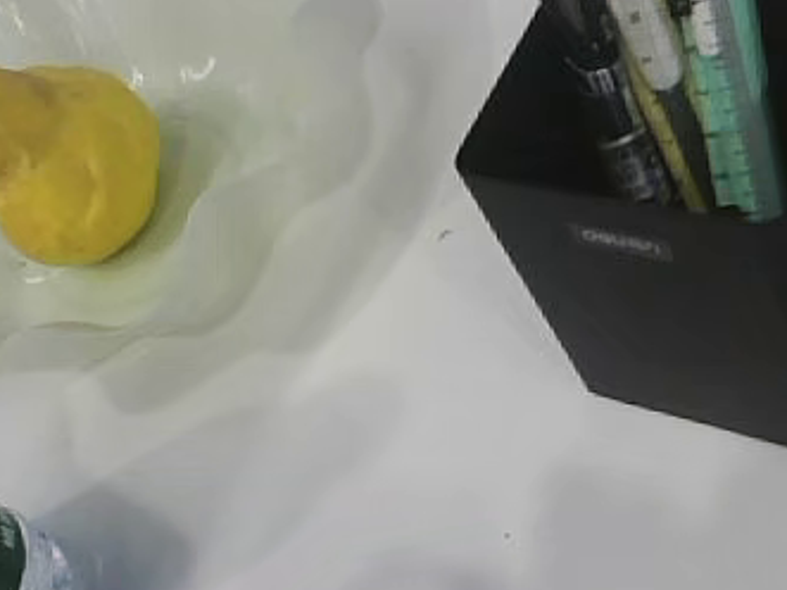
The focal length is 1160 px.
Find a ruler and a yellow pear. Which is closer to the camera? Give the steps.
Ruler: pixel (726, 48), depth ≈ 25.4 cm
Yellow pear: pixel (53, 162), depth ≈ 41.1 cm
Comparison: 25.4 < 41.1
Answer: ruler
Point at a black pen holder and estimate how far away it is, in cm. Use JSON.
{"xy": [754, 281], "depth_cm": 22.8}
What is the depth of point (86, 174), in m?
0.417
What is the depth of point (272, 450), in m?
0.377
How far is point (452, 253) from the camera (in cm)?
37.9
